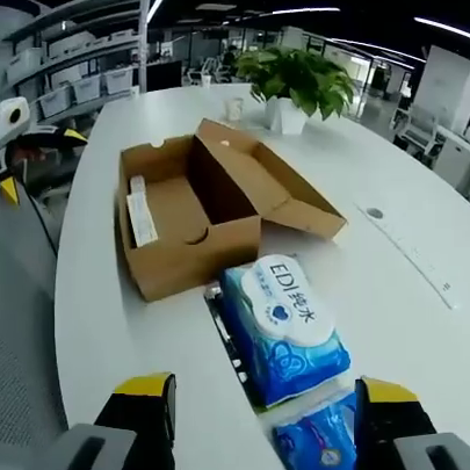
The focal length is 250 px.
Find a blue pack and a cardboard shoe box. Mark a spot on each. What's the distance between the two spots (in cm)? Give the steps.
Blue pack: pixel (283, 334), depth ≈ 20.3 cm
Cardboard shoe box: pixel (214, 180), depth ≈ 37.3 cm
Gap across the image ≈ 22.1 cm
Depth gap = 37.3 - 20.3 = 17.0 cm
Straight-line distance = sqrt(gap across the image^2 + depth gap^2) = sqrt(22.1^2 + 17.0^2) = 27.9 cm
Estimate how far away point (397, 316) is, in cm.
31.2
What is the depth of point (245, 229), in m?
0.269
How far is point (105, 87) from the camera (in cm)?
143.7
